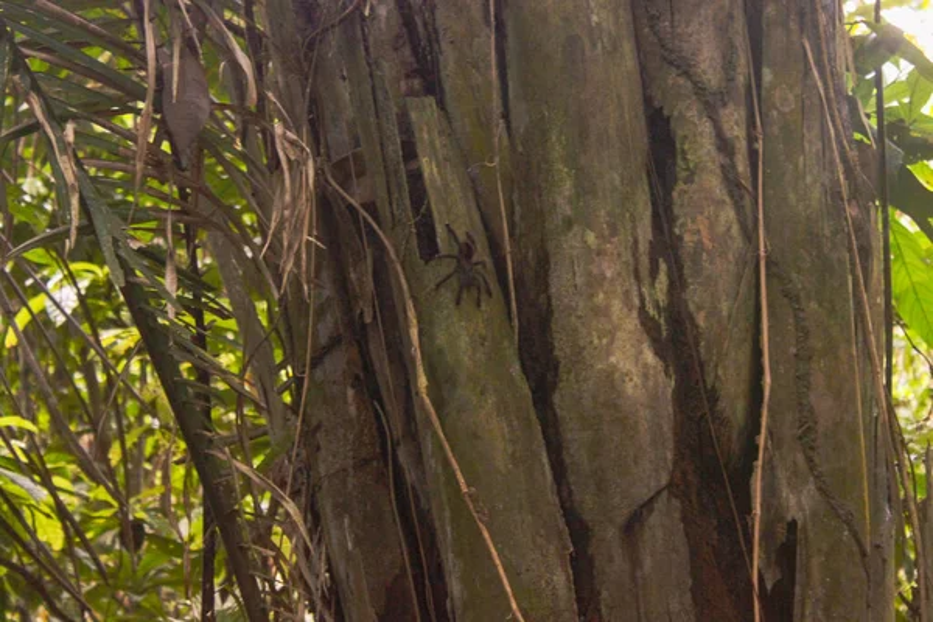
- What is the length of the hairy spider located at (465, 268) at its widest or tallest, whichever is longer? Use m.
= 0.13
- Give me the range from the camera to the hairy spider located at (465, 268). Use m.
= 2.32
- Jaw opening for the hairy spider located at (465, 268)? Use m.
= 0.08
